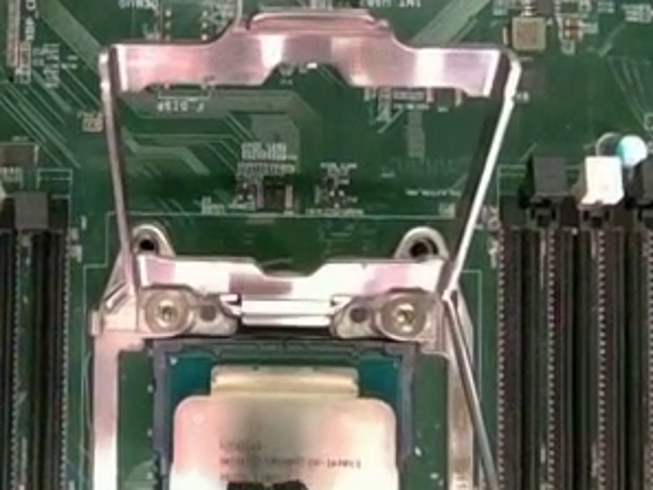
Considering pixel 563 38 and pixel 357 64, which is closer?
pixel 357 64

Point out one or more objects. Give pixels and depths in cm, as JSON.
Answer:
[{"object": "cpu", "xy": [267, 425], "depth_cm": 17.0}]

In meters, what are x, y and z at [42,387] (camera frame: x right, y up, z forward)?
(-0.057, -0.029, 0.172)

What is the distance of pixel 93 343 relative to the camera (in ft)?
0.567

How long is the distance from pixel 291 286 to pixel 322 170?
0.025 meters

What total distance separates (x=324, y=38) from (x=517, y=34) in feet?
0.241

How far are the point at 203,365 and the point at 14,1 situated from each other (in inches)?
3.30

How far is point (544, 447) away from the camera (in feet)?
0.599

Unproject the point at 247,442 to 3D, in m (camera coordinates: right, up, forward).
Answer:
(-0.015, -0.038, 0.170)

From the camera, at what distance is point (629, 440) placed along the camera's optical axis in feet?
0.601

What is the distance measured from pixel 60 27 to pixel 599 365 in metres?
0.127

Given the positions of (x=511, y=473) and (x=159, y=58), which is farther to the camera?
(x=511, y=473)

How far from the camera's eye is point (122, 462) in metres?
0.174

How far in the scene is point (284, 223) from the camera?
0.178m

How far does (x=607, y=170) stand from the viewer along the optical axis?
16.6 cm

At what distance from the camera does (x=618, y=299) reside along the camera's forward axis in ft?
0.594

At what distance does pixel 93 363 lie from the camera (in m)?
0.173
